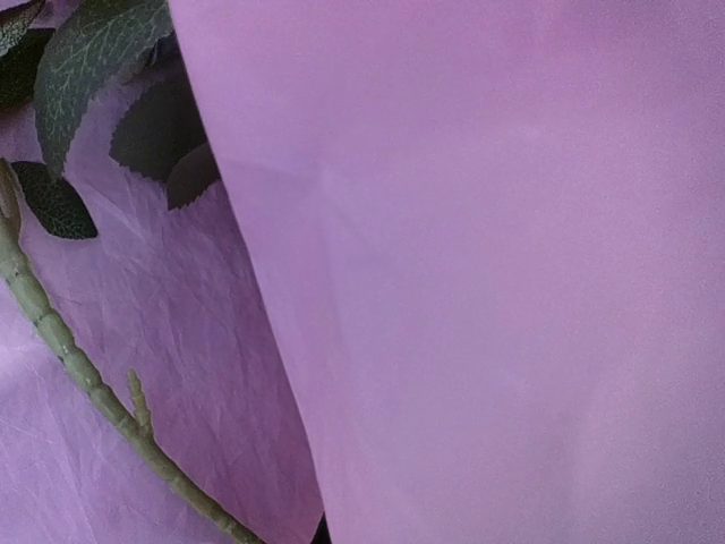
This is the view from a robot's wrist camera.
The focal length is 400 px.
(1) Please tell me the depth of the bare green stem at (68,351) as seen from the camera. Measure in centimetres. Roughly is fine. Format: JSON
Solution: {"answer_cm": 7}
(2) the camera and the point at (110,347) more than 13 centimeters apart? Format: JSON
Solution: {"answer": false}
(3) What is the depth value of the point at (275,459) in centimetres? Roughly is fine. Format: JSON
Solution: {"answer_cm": 10}
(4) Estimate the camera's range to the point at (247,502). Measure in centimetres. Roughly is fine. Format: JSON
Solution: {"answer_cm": 9}
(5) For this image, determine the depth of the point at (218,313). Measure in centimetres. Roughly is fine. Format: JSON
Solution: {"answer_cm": 10}
